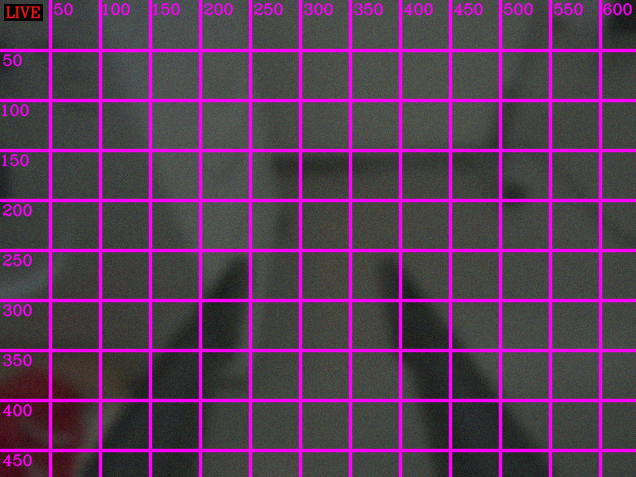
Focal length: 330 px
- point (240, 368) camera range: 445 mm
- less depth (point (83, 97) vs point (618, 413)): Point (83, 97)
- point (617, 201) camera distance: 798 mm
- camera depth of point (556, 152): 1010 mm
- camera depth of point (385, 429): 424 mm
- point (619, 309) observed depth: 559 mm
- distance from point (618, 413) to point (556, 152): 826 mm
